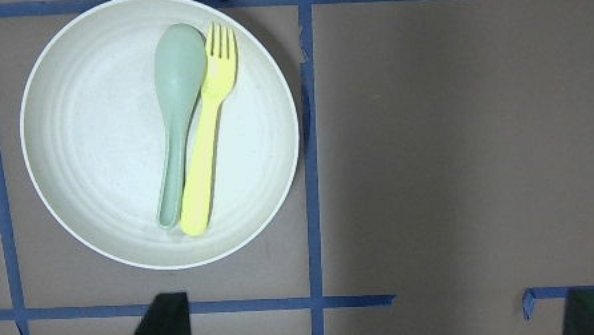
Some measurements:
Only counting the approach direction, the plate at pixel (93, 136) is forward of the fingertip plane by 31.2 centimeters.
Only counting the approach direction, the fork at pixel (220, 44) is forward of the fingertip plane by 29.6 centimeters.
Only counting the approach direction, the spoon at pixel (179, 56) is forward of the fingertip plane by 29.5 centimeters.
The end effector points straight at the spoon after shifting 12.5 centimeters to the left and 4.8 centimeters up.
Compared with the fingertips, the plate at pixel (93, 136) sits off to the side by 19.8 centimeters to the left.
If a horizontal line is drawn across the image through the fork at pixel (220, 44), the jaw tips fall below it.
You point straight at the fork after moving 9.6 centimeters to the left and 5.7 centimeters up.
